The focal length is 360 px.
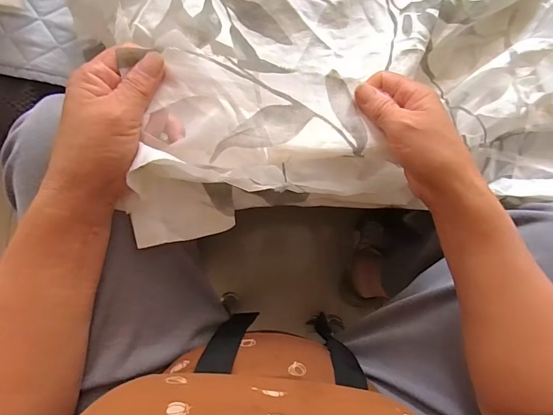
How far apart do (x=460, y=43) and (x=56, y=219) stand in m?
0.443

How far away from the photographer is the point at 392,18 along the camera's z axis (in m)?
0.387

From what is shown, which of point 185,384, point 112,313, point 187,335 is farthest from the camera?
point 187,335

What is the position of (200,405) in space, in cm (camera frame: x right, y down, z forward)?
(-4.8, 12.6, 23.7)

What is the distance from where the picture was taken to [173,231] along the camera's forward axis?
1.189 ft

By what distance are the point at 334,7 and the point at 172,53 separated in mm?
207

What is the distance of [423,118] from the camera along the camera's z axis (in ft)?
0.896

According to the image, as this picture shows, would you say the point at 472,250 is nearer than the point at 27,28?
Yes

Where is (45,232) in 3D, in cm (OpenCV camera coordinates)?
(-16.5, 1.7, 27.1)

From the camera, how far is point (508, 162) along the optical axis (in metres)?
0.383

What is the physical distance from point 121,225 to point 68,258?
2.21 inches

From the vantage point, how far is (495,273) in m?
0.276

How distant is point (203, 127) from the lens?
318 mm

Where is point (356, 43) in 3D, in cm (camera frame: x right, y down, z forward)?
(9.2, -18.8, 39.6)

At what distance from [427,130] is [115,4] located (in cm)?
31.1

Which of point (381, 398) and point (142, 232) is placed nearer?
point (381, 398)

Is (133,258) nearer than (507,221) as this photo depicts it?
No

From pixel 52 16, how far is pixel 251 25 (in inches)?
8.91

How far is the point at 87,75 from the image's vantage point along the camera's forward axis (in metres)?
0.272

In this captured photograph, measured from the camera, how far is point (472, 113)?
357mm

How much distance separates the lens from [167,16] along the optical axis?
335mm

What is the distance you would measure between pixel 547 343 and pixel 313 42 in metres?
0.349

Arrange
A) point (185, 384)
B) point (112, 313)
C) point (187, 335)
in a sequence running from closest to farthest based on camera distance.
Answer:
1. point (185, 384)
2. point (112, 313)
3. point (187, 335)
